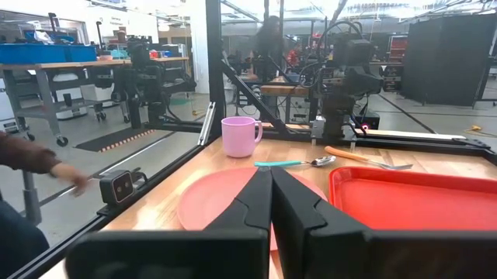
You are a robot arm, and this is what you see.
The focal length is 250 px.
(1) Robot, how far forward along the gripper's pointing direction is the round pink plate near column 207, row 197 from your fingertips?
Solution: Close to 0.281m.
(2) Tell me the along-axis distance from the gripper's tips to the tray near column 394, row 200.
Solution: Around 0.279m forward.
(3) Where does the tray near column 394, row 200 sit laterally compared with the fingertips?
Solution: Maybe 0.248m to the right.
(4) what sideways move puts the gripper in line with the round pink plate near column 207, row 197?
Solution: About 0.082m to the left, I think.
